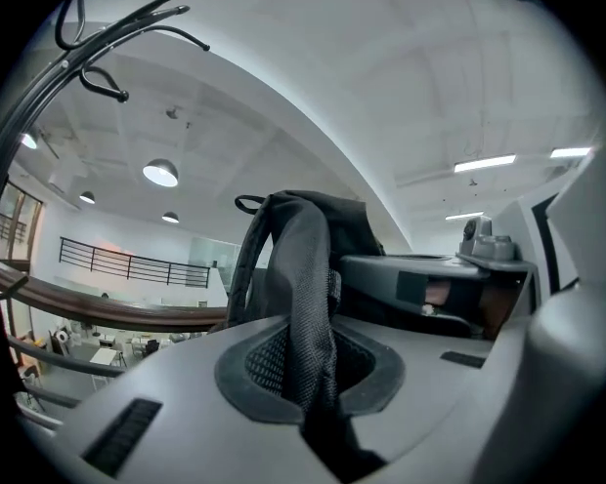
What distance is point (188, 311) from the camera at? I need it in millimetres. Roughly 369 mm from the viewpoint.
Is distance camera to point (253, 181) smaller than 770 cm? Yes
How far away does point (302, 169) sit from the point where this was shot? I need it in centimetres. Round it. It's 331 cm away.
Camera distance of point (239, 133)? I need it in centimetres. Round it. Looks like 226 cm.
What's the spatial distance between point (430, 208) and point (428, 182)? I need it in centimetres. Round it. Around 124 cm, point to point.
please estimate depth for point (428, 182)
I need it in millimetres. Maybe 2751 mm.
